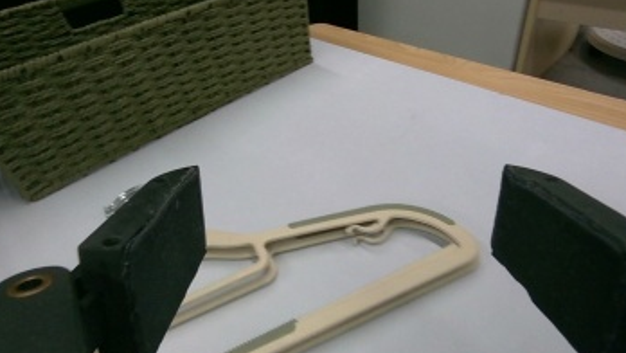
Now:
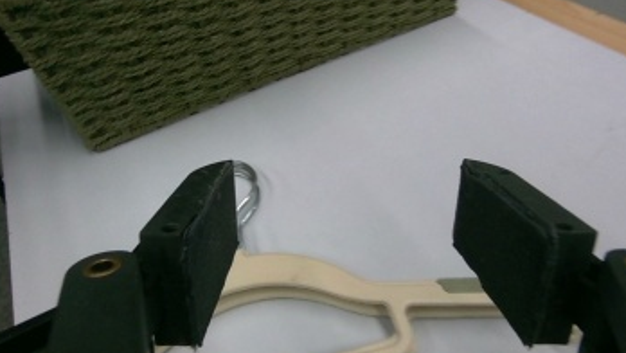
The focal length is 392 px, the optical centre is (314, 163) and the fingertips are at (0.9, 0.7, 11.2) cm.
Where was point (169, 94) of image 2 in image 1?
[90, 147]
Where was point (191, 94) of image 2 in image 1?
[108, 145]
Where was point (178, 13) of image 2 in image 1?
[89, 85]
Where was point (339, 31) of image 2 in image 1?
[220, 85]
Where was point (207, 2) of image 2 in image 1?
[110, 75]
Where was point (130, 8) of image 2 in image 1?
[50, 85]
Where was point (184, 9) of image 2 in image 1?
[93, 82]
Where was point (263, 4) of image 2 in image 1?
[154, 72]
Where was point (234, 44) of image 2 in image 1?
[137, 103]
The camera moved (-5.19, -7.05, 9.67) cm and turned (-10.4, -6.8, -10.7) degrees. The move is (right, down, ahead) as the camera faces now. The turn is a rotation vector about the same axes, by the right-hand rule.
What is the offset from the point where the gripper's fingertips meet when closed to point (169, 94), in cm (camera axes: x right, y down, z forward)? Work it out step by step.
Match in image 1: (90, 147)
Lens distortion: small
Without the rotation = (90, 147) rotated by (10.4, 6.8, 10.7) degrees = (155, 41)
Disparity in y = 41 - 94 = -53 px
Pixels from centre = 41 - 163 = -122 px
Depth = (focal length · move down - pixels from centre · move ahead) / disparity = (392 · (-7.05) - (-122) · 9.67) / (-53) = (-2763.6 - (-1179.74)) / (-53) = -1583.86 / (-53) = 29.9 cm
Right of the camera = (x - centre x) · depth / focal length = (169 - 314) · 29.9 / 392 = -11.1 cm
Down from the camera = (y - centre y) · depth / focal length = (94 - 163) · 29.9 / 392 = -5.3 cm
From the fingertips = (right, down, depth) - fingertips = (-11.1, -5.3, 29.9) - (0.9, 0.7, 11.2) = (-12.0, -6.0, 18.7) cm
Is that point where the fingertips would close? no
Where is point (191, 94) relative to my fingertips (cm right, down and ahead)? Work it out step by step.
Match in image 1: (108, 145)
Lens distortion: small
Without the rotation = (108, 145) rotated by (10.4, 6.8, 10.7) degrees = (172, 42)
Disparity in y = 42 - 94 = -52 px
Pixels from centre = 42 - 163 = -121 px
Depth = (focal length · move down - pixels from centre · move ahead) / disparity = (392 · (-7.05) - (-121) · 9.67) / (-52) = (-2763.6 - (-1170.07)) / (-52) = -1593.53 / (-52) = 30.6 cm
Right of the camera = (x - centre x) · depth / focal length = (191 - 314) · 30.6 / 392 = -9.6 cm
Down from the camera = (y - centre y) · depth / focal length = (94 - 163) · 30.6 / 392 = -5.4 cm
From the fingertips = (right, down, depth) - fingertips = (-9.6, -5.4, 30.6) - (0.9, 0.7, 11.2) = (-10.5, -6.1, 19.4) cm
Is that point where the fingertips would close? no
